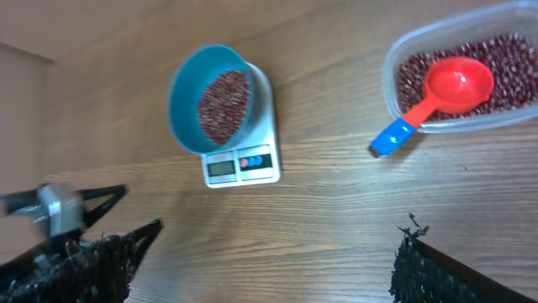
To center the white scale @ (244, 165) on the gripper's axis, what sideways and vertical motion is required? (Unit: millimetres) 42 millimetres left; 149 millimetres down.
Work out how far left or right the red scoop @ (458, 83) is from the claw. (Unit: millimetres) 212 millimetres right.
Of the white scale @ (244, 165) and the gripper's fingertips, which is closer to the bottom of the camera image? The gripper's fingertips.
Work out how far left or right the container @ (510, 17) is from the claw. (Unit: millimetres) 249 millimetres right.
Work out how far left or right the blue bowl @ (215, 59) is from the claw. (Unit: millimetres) 86 millimetres left.
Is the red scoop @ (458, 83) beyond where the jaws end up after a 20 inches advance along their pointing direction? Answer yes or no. No.
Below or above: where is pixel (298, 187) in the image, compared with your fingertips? Above.
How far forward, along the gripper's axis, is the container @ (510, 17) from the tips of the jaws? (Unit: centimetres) Approximately 24.0 centimetres.
